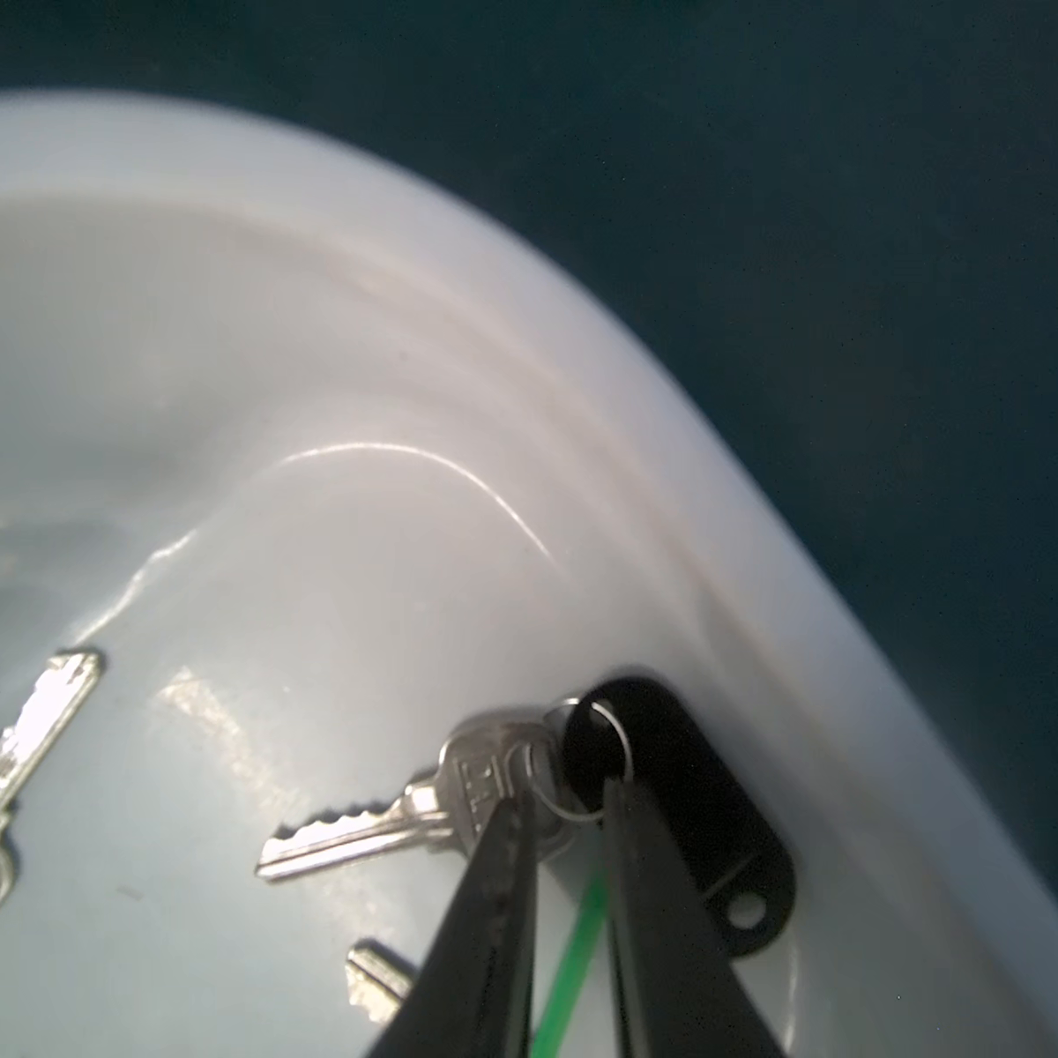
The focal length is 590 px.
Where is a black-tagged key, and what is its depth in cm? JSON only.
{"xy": [734, 853], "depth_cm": 8.8}
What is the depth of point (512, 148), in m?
0.099
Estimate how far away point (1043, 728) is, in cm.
10.4
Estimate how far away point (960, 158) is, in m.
0.100
